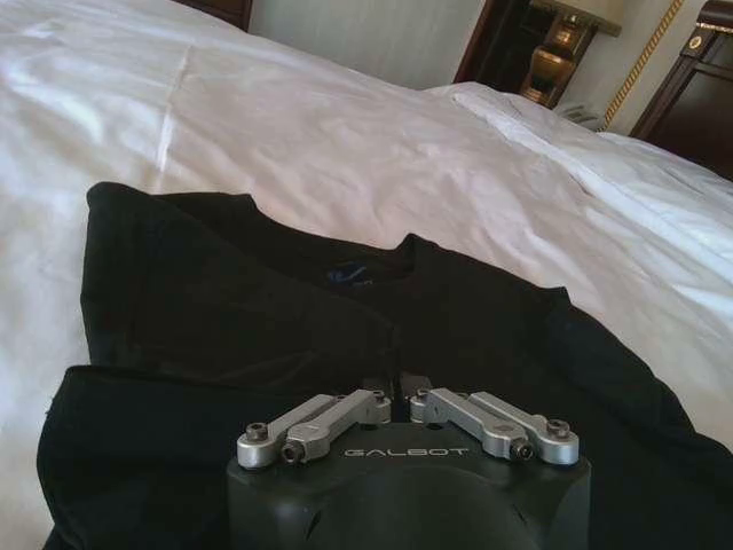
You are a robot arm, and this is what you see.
**please estimate depth for the black fabric located at column 228, row 299
Measure in millimeters.**
It's about 267 mm away.

**Checking: how far is the spot at column 231, row 220 from my camera right now in millimeters?**
I'd say 327 mm.

**Give me the depth of the spot at column 77, row 104. Measure in millimeters.**
I'd say 469 mm.

**Tell me which of the spot at column 432, row 109 and the spot at column 667, row 521 sits nearer to the lens.**
Closer: the spot at column 667, row 521

**So how far away from us is the spot at column 662, row 346 in this picture in millimeters?**
475 mm or so.

